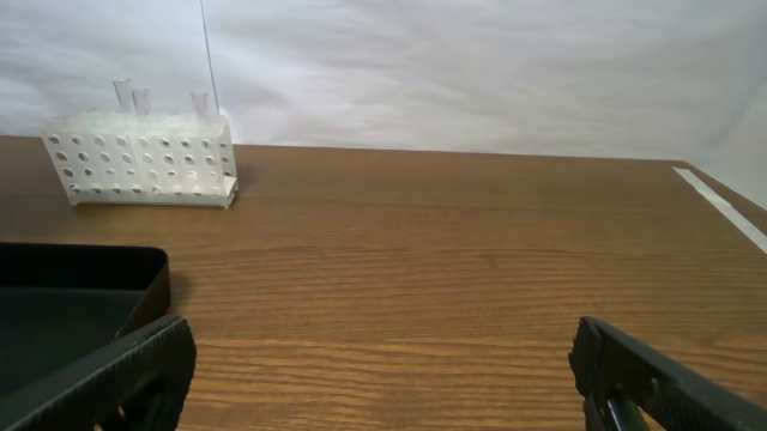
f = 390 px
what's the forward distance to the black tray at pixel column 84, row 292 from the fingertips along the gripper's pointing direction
approximately 18.4 centimetres
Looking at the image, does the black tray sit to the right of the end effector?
no
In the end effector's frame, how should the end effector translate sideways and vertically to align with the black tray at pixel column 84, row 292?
left 25.7 centimetres, down 13.9 centimetres
